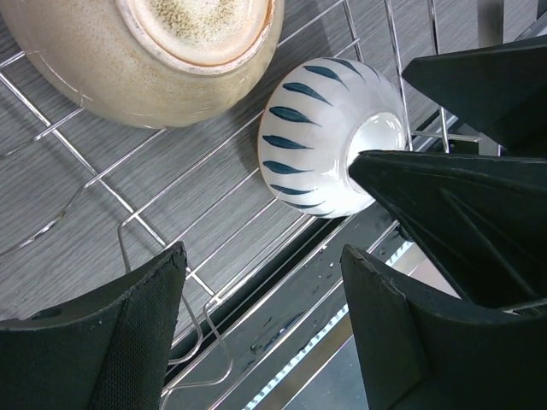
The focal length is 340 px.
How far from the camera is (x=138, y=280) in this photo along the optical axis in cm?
9.8

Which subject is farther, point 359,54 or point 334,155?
point 359,54

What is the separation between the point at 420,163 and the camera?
0.12m

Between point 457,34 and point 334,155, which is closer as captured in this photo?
point 334,155

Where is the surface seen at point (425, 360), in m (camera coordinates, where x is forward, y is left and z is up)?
(0.073, -0.033, -0.034)

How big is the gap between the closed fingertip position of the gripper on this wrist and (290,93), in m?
0.10

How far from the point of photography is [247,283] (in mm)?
302

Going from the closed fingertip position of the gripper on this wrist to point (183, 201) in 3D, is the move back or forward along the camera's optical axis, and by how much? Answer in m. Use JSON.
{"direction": "forward", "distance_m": 0.088}

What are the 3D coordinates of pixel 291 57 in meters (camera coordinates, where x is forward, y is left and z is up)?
(0.243, -0.013, 0.108)

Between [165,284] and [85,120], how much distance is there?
4.90 inches

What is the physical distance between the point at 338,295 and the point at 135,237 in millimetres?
244

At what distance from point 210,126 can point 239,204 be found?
0.218 ft

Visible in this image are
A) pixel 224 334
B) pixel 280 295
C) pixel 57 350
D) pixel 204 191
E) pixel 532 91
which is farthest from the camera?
pixel 280 295

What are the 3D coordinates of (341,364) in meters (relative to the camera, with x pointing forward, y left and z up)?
(0.448, -0.090, -0.211)

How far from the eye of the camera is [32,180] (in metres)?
0.18

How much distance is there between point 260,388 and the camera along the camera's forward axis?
0.36 meters

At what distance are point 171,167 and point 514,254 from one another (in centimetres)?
19.1

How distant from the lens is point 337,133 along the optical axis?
0.637 ft

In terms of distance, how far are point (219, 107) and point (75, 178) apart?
10.4cm

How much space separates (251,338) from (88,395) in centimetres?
27.9

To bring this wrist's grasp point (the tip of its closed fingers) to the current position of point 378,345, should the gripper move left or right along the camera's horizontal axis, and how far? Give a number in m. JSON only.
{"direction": "right", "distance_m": 0.035}

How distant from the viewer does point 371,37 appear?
27.7 centimetres

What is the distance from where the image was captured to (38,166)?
0.18m

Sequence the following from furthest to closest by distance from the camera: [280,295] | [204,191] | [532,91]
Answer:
1. [280,295]
2. [204,191]
3. [532,91]

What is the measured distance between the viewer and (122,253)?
225mm

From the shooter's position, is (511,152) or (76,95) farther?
(511,152)

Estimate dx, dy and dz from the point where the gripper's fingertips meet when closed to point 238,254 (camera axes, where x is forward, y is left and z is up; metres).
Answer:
(0.134, 0.027, -0.022)
